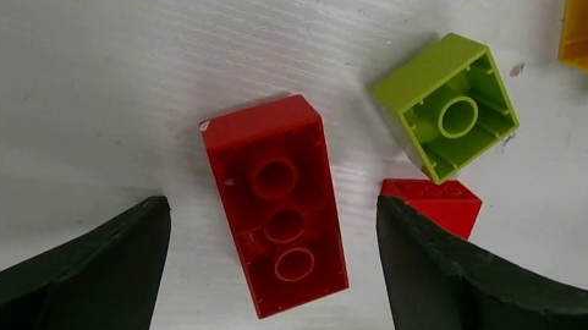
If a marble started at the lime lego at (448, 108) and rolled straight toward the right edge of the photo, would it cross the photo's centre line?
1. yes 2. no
2
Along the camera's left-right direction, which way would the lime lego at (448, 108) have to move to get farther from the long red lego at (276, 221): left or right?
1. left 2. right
2
